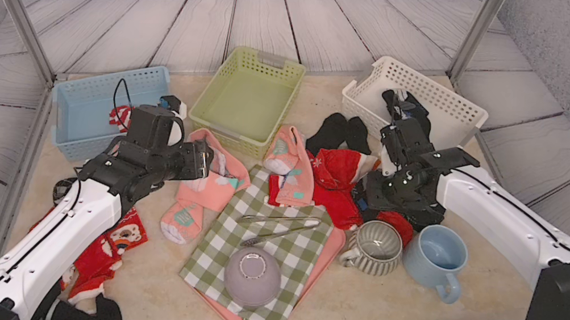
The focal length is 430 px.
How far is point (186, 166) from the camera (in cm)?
73.2
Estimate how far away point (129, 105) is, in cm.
62.6
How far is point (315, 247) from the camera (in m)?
0.892
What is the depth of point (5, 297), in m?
0.421
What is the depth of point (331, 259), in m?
0.876
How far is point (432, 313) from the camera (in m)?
0.824
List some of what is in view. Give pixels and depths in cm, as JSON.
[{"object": "metal tongs", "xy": [306, 225], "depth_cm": 92.8}, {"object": "striped ceramic mug", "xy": [374, 247], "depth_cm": 90.0}, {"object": "grey upturned bowl", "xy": [252, 276], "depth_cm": 80.0}, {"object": "pink tray", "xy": [335, 244], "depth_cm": 90.2}, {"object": "green checkered cloth", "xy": [297, 236], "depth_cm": 91.3}, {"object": "green plastic basket", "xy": [245, 102], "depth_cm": 121.6}]
